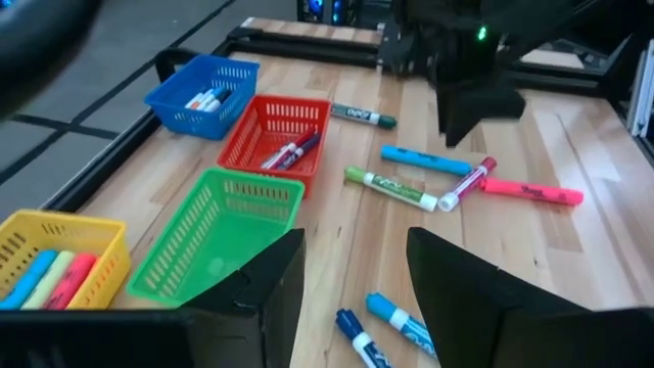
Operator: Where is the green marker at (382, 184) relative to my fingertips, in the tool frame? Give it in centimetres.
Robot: right 5.6 cm, then down 8.3 cm, then forward 29.6 cm
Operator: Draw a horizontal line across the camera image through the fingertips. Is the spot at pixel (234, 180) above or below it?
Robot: above
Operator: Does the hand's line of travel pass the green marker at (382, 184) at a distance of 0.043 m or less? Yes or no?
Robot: no
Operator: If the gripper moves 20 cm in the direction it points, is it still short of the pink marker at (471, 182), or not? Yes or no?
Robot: yes
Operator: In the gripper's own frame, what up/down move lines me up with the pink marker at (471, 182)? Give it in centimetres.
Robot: down 8.2 cm
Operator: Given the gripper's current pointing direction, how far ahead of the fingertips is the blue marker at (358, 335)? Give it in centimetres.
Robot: about 12.8 cm
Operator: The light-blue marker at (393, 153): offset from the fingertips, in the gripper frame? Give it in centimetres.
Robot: right 7.8 cm, then down 5.8 cm, then forward 35.1 cm
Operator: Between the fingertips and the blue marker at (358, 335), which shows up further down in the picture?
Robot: the blue marker at (358, 335)
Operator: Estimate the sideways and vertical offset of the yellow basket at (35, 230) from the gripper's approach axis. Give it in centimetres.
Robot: left 30.3 cm, then down 9.6 cm
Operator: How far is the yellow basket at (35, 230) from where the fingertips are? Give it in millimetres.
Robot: about 373 mm
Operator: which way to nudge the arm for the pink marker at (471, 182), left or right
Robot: right
